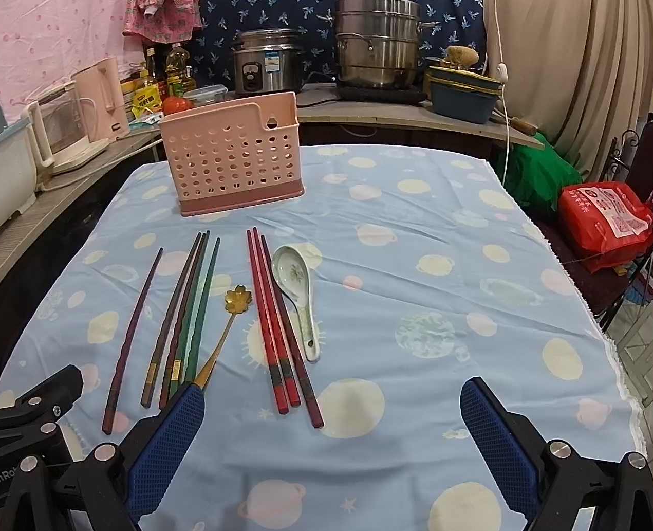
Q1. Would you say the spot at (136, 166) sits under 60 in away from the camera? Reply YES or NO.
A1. YES

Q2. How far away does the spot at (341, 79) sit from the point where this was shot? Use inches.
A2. 36 in

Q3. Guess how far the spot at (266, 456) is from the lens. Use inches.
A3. 7 in

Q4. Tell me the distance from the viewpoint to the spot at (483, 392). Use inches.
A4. 4 in

